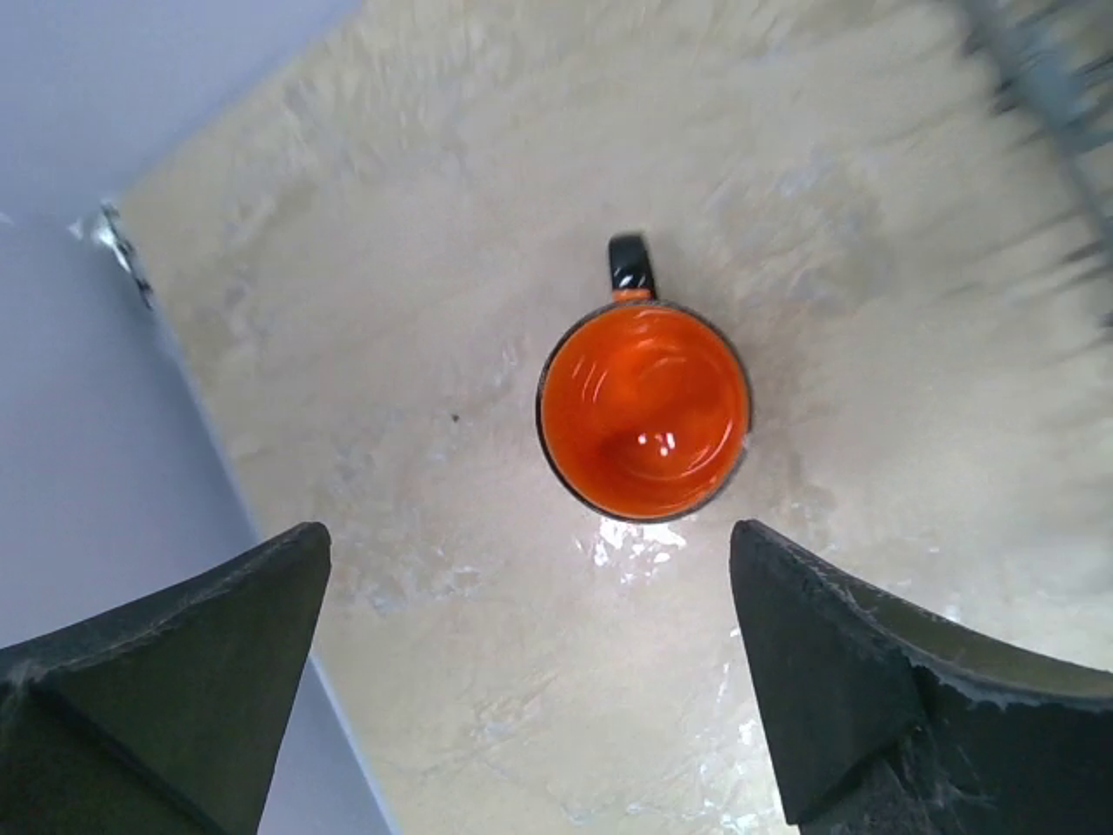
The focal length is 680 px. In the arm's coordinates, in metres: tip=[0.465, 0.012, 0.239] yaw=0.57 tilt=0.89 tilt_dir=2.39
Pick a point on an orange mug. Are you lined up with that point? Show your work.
Orange mug: pixel (644, 413)
Where the gripper would land if lowered straight down: (643, 489)
Offset right in the picture: about -0.007 m
Offset up in the picture: about 0.035 m
Picture right, in the arm's axes = (cos(yaw), sin(yaw)) = (cos(0.57), sin(0.57)) = (0.842, 0.540)
Picture up, in the arm's axes = (-sin(yaw), cos(yaw)) = (-0.540, 0.842)
Move = offset right * picture right + offset up * picture up = -0.007 * (0.842, 0.540) + 0.035 * (-0.540, 0.842) = (-0.025, 0.026) m
New position = tip + move = (0.465, 0.012) + (-0.025, 0.026) = (0.440, 0.038) m
Distance to move = sqrt((-0.025)^2 + 0.026^2) = 0.036 m
Lined up (within 0.02 m)? 0.036 >= 0.02, so no
